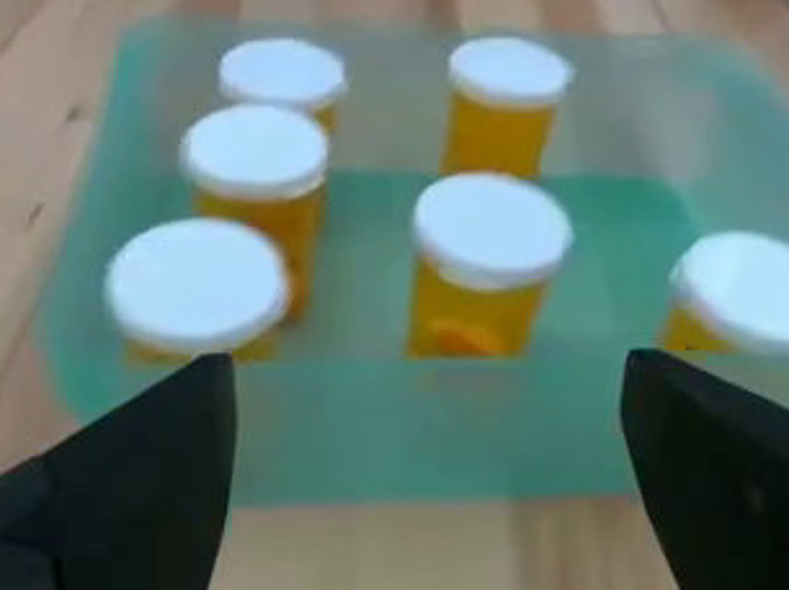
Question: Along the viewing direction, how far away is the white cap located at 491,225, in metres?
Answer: Around 0.250 m.

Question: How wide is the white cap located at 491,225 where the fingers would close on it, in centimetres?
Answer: Maybe 4.7 cm.

